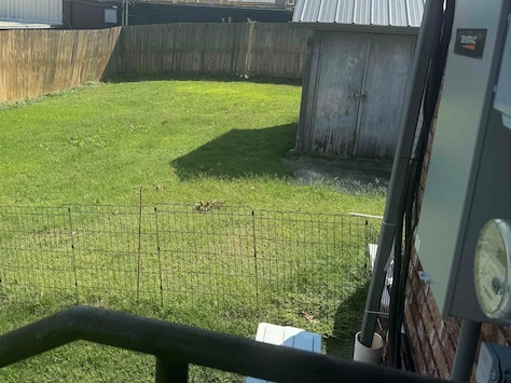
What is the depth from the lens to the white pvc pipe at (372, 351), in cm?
282.0
